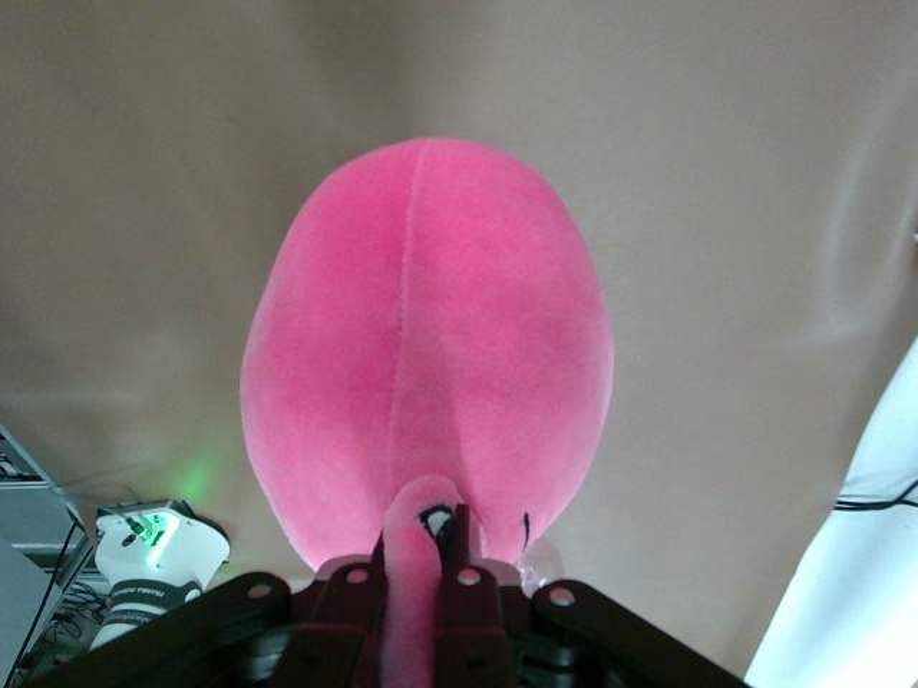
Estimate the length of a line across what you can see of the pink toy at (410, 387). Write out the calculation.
Actual size ≈ 14.3 cm
Edges: (292, 542), (556, 196)
Apparent size = √((556 − 292)² + (542 − 196)²) = 435 px
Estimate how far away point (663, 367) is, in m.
0.649
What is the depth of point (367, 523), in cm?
15.5
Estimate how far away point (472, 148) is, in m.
0.190
